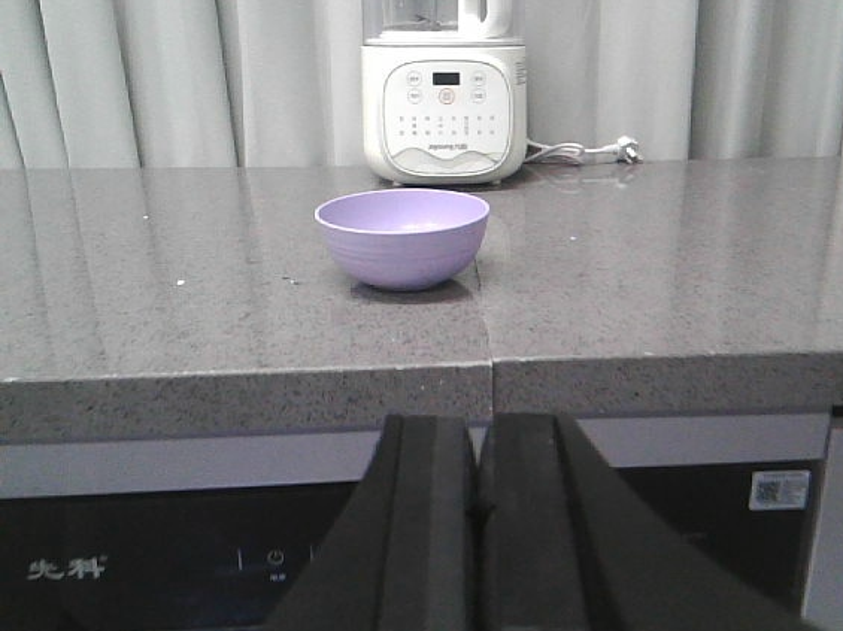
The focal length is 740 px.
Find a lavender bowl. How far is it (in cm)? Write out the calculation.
Position in the image: (399, 239)
Edge pixels: (324, 239), (482, 239)
Span in the image = 482 − 324 = 158 px
True span ≈ 11.6 cm
Depth = focal length × true span / span in the image = 740 × 11.6 / 158 = 54.3 cm
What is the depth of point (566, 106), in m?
1.055
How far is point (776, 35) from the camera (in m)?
1.068
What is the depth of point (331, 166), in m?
1.042
